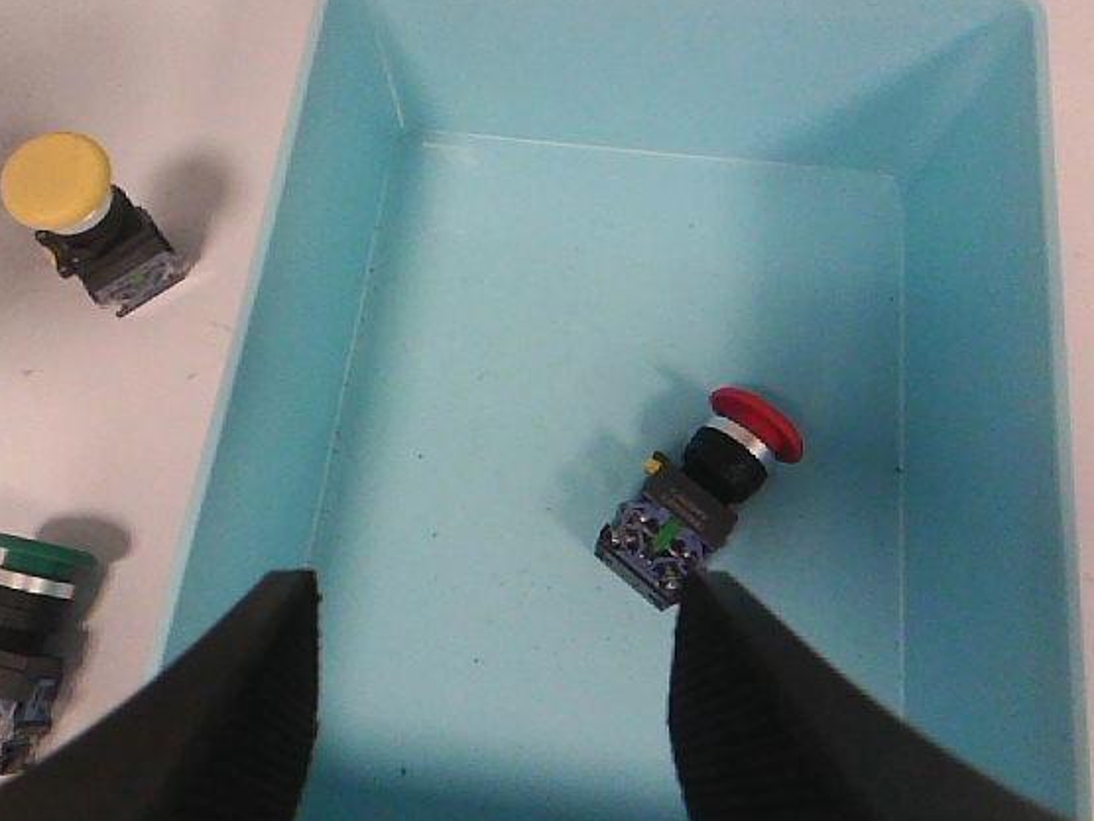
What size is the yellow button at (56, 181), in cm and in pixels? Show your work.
True size ~ 3.8 cm
Edges: (0, 181), (111, 181)
Size in the image = 111 - 0 = 111 px
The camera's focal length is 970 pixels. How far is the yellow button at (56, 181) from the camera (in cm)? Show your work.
Distance from the camera = focal length * true size / size in the image = 970 * 3.8 / 111 = 33.2 cm
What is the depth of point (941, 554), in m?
0.325
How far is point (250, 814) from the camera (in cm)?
8.9
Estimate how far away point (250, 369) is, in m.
0.294
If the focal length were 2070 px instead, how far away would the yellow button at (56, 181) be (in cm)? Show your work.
Distance from the camera = focal length * true size / size in the image = 2070 * 3.8 / 111 = 70.9 cm
